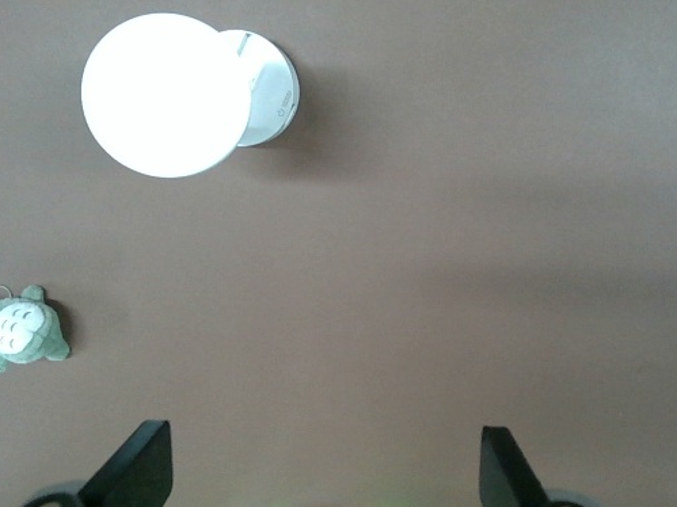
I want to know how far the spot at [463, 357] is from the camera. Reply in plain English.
The camera sees the spot at [463, 357] at a depth of 0.646 metres.
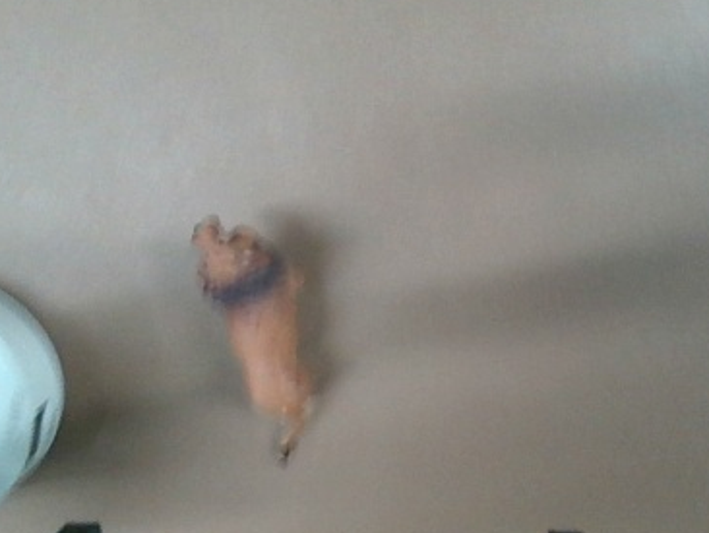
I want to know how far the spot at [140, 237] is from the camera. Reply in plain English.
The camera sees the spot at [140, 237] at a depth of 0.369 metres.
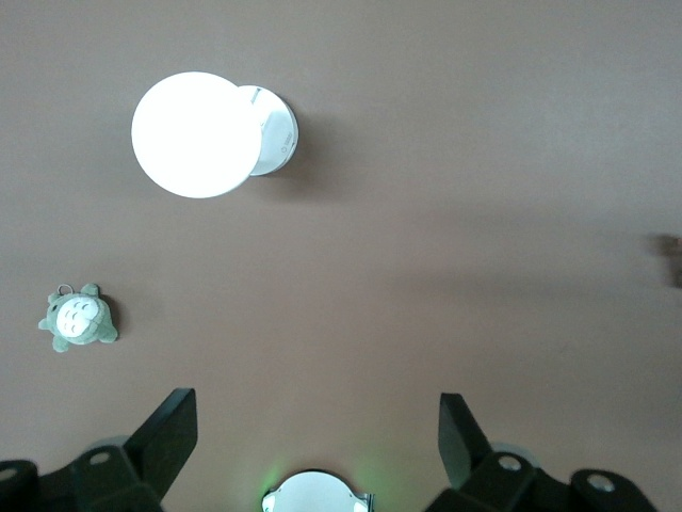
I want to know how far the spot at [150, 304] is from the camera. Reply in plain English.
The camera sees the spot at [150, 304] at a depth of 0.664 metres.
